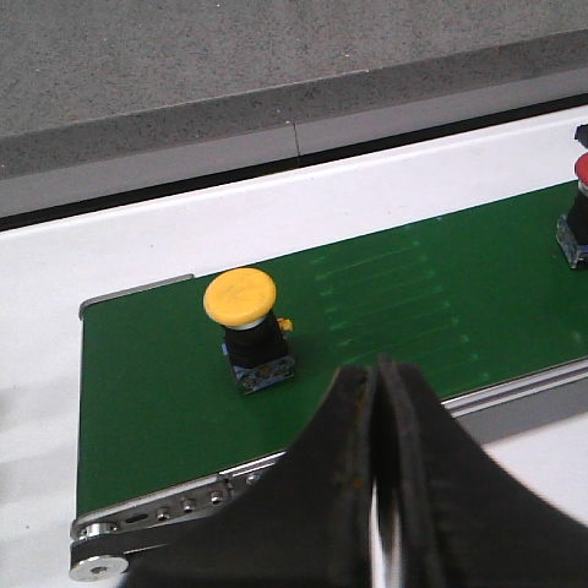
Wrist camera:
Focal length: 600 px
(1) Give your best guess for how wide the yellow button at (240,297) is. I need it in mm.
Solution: 37 mm.
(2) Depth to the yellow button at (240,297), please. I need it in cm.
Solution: 31.3 cm.
